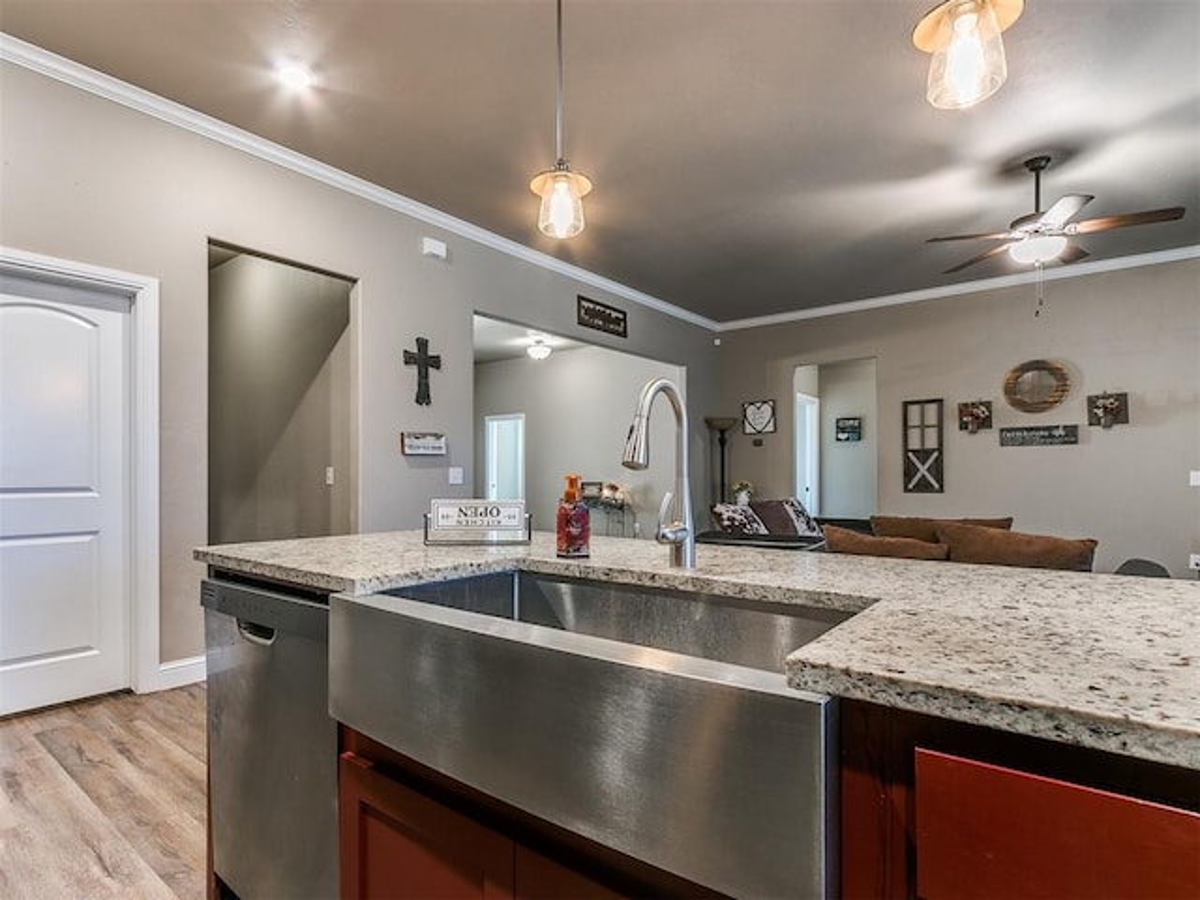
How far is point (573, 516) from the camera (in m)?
1.406
